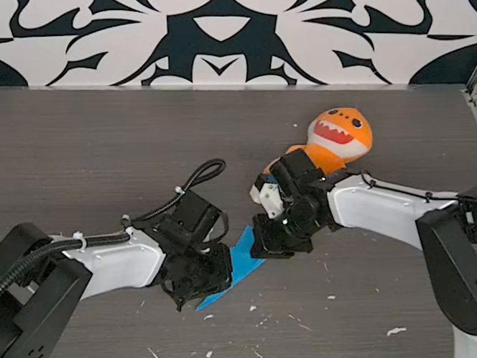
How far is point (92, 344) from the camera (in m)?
0.87
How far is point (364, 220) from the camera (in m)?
0.69
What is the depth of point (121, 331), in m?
0.89
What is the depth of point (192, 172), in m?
0.80
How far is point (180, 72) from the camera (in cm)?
126.3
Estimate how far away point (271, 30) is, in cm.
118.2
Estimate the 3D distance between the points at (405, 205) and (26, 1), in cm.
85.1
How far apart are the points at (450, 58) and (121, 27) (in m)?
0.74
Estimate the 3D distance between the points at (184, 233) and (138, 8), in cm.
55.9
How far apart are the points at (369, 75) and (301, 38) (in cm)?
20.8
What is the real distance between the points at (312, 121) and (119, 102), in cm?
44.3
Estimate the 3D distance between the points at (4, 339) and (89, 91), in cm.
83.0
